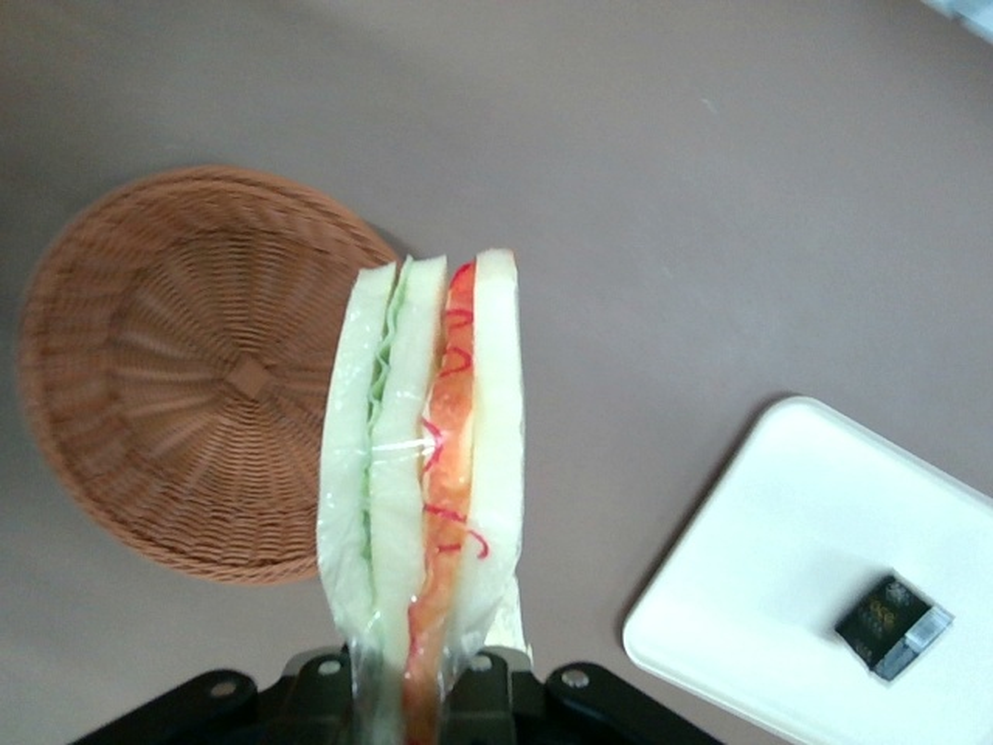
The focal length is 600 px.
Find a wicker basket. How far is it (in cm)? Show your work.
Position in the image: (180, 325)
Edge pixels: (141, 552), (239, 170)
Apparent span = sqrt((239 - 141)^2 + (552 - 170)^2) = 394 px
Physical span ≈ 28.2 cm
Distance from the camera = focal length * physical span / apparent span = 600 * 28.2 / 394 = 42.9 cm
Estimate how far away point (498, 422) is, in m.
0.132
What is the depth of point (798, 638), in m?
0.514
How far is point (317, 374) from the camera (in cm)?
44.6
